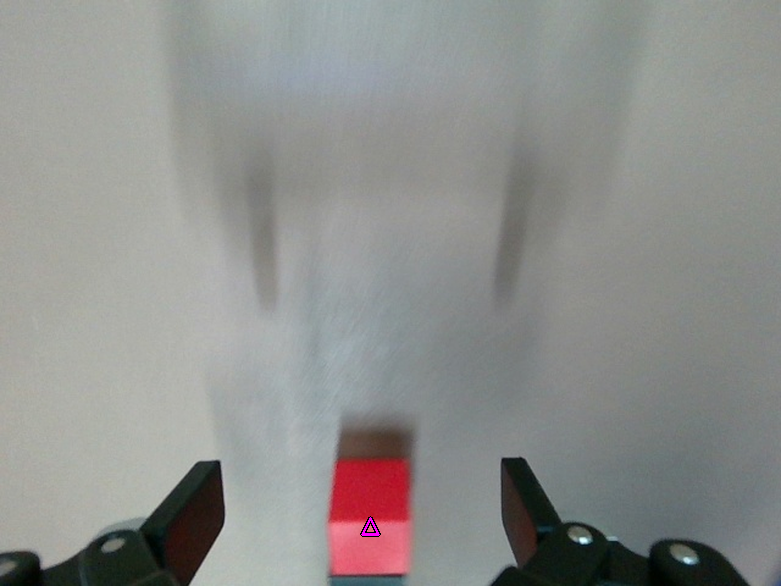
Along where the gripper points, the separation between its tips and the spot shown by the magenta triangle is 0.6 inches.
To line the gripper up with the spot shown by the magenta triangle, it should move 0.1 inches right and 1.3 inches down.
